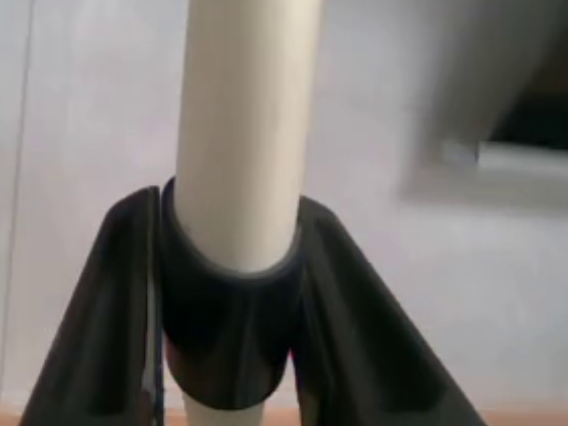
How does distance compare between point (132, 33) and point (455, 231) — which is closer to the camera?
point (132, 33)

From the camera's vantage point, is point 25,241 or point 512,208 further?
point 512,208

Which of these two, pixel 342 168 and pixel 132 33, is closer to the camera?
pixel 132 33

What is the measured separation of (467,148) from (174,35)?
354 mm

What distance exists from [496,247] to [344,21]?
36.4cm

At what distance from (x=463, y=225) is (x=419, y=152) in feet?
0.41

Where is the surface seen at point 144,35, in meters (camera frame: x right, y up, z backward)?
(-0.126, 0.158, -0.576)

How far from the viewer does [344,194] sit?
72.8cm

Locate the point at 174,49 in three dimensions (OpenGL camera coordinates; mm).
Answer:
(-101, 148, -591)

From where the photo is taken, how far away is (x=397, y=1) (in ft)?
2.16

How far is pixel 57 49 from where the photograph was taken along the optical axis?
0.55 m

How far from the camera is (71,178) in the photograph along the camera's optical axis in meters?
0.60

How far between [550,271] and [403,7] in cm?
43.3

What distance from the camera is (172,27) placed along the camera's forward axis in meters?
0.58

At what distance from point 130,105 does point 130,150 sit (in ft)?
0.14

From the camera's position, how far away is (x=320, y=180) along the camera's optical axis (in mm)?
706

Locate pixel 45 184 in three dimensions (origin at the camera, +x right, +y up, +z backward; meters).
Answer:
(-0.227, 0.028, -0.593)

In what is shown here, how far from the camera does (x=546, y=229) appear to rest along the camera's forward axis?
2.859 ft

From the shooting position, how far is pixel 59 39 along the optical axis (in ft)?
1.80

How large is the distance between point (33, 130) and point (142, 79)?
0.11m

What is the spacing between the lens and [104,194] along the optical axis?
620mm
